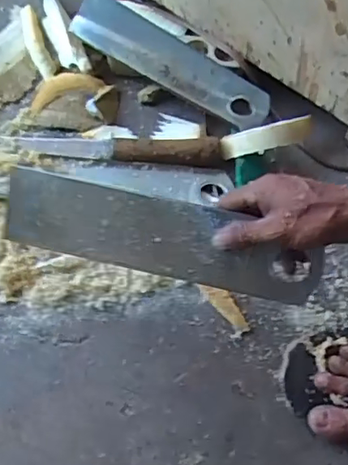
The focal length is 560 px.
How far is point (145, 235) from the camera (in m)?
0.534
